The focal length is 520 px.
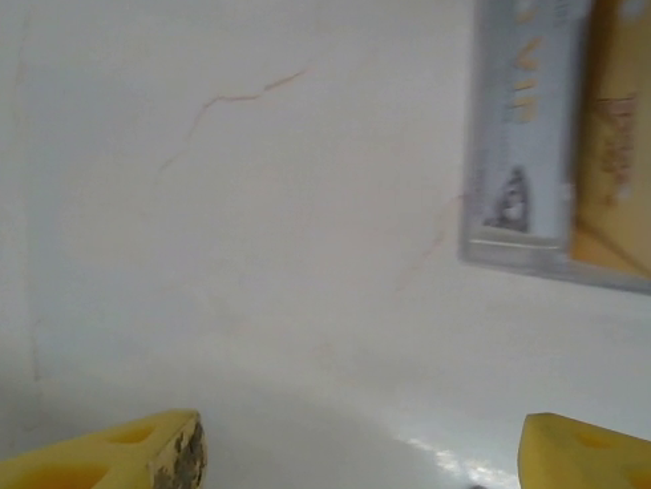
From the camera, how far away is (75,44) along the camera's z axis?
37.0 centimetres

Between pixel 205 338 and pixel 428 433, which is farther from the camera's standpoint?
pixel 205 338

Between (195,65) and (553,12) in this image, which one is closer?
(553,12)

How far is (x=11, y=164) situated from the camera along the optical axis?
17.28 inches

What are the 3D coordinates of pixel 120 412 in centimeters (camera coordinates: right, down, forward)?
(-14.6, 12.0, 37.8)

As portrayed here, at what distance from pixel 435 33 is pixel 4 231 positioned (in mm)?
405

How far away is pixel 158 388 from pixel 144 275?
0.07m

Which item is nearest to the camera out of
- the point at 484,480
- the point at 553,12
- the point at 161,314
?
the point at 553,12

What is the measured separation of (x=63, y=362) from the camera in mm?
418

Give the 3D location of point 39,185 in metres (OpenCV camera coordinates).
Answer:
(-0.221, -0.046, 0.415)

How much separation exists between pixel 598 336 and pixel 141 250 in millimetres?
273

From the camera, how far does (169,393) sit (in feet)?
1.12

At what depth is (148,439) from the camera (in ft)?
0.26

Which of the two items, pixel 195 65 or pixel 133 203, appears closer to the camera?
pixel 195 65

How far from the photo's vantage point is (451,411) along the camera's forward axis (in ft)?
0.74

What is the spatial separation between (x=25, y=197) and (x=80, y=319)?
114 millimetres

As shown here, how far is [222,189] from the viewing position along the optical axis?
0.30 metres

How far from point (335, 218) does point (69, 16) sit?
261mm

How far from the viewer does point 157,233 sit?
33.5 cm

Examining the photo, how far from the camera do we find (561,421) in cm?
8.3

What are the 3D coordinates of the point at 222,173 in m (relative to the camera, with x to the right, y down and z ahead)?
(-0.057, -0.040, 0.296)

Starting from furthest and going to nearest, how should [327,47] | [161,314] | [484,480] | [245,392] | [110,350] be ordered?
[110,350], [161,314], [245,392], [327,47], [484,480]

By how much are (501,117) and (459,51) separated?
0.04 meters
